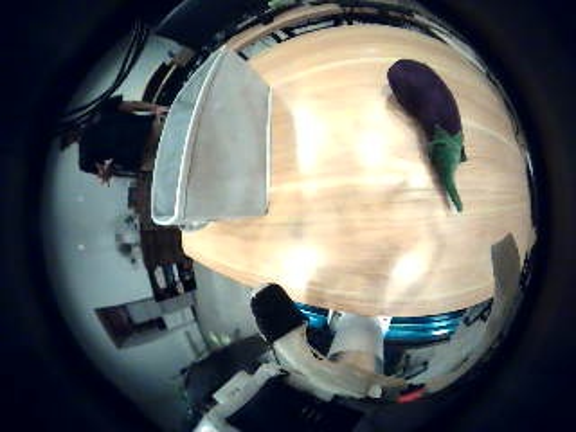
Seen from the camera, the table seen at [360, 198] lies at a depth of 179 mm.
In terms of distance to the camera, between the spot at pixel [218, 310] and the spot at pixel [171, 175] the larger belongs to the spot at pixel [218, 310].
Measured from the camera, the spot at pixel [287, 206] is 237 mm away.
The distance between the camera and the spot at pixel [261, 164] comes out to 237 mm.
